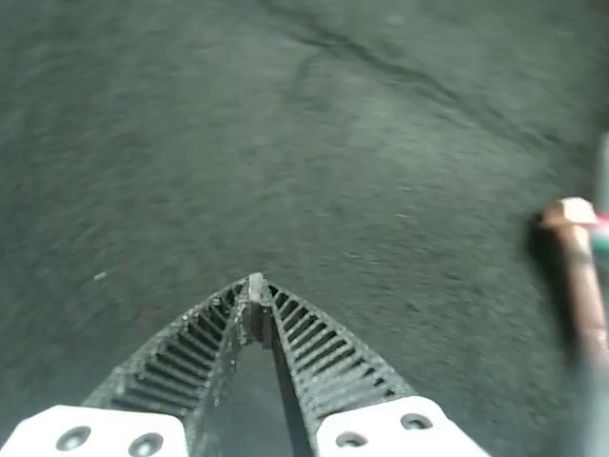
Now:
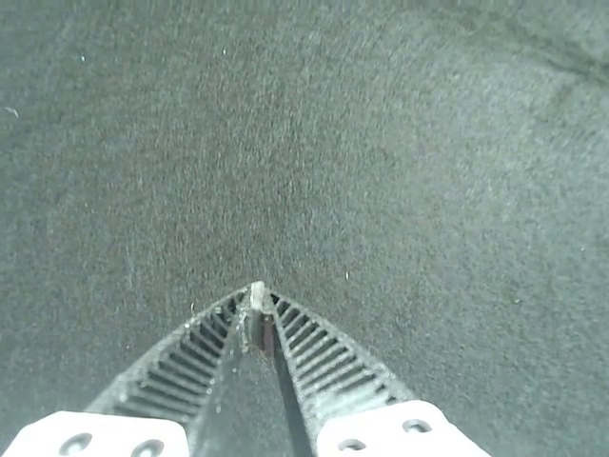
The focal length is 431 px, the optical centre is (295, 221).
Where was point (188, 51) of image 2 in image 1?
out of view
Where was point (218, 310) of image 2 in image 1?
on the gripper
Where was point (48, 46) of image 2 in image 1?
out of view
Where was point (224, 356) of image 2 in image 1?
on the gripper
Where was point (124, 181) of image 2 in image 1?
out of view
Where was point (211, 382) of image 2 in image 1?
on the gripper
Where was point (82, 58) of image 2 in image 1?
out of view
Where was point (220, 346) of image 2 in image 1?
on the gripper
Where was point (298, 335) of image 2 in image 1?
on the gripper
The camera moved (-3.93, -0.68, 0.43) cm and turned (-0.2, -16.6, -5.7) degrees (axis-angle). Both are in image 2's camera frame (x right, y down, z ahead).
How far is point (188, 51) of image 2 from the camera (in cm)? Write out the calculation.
Same point in image 1: out of view, so can't triangulate
Depth ≈ 18.3 cm
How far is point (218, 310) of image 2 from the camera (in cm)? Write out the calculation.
Same point in image 1: it moves with the camera, so can't triangulate
Depth ≈ 11.2 cm
